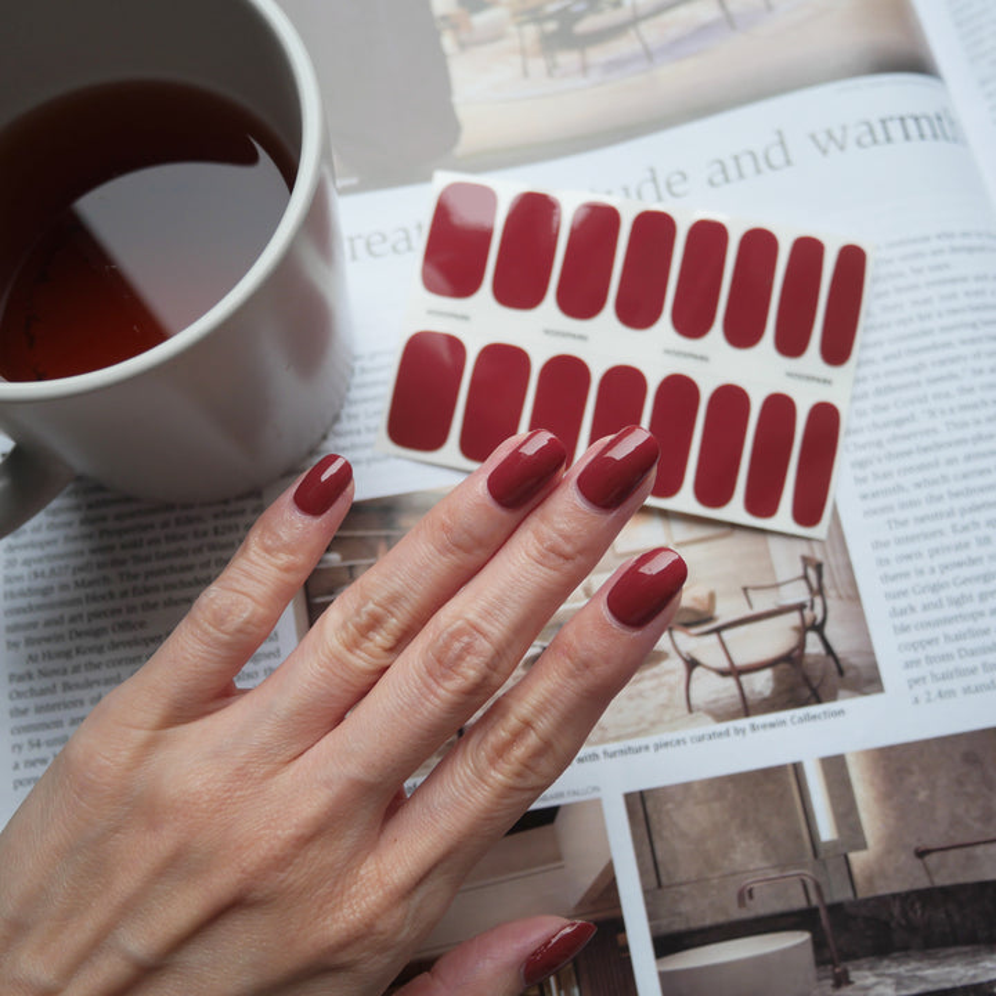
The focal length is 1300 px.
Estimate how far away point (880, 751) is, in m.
0.229
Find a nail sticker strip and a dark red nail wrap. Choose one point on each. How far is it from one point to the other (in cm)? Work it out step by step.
Nail sticker strip: pixel (632, 343), depth ≈ 24.0 cm
Dark red nail wrap: pixel (769, 455), depth ≈ 23.7 cm
Gap in the image plane ≈ 3.2 cm
Depth gap = 24.0 − 23.7 = 0.3 cm
Total distance = √(gap in the image plane² + depth gap²) = √(3.2² + 0.3²) = 3.2 cm
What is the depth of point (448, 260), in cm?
24.2
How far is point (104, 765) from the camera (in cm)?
19.7
